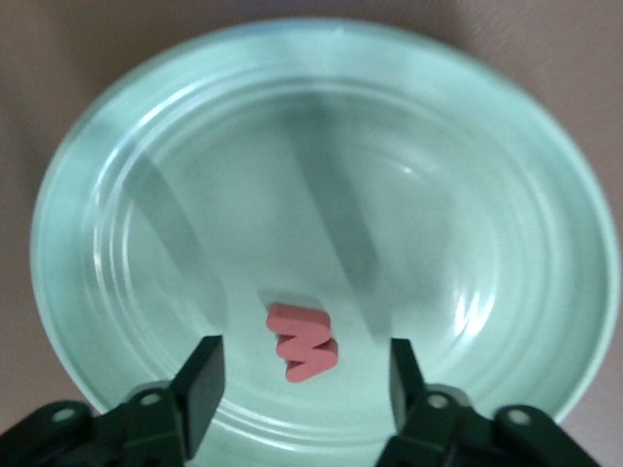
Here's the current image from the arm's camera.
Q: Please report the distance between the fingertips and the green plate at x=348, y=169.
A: Close to 2.9 inches.
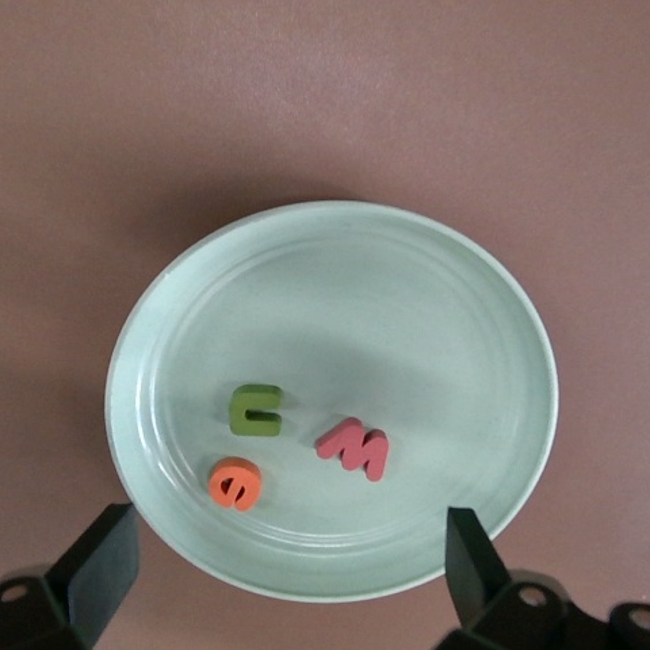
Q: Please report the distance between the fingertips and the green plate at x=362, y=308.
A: Close to 4.1 inches.
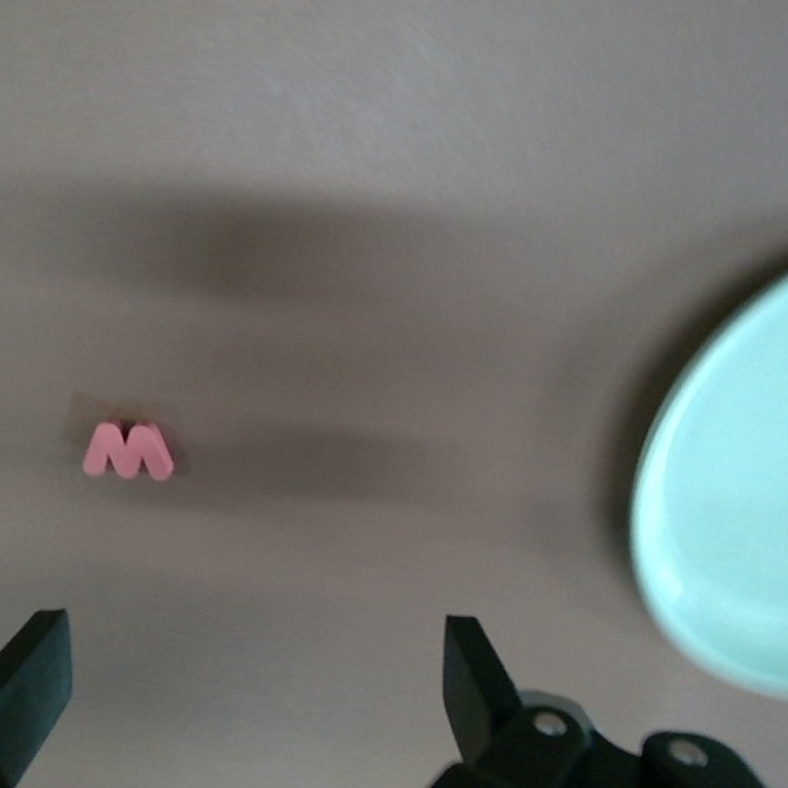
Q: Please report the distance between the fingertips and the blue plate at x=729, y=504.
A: Close to 8.2 inches.
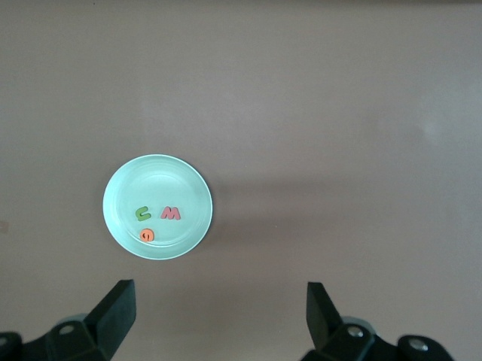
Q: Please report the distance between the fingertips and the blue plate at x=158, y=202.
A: Close to 16.4 inches.
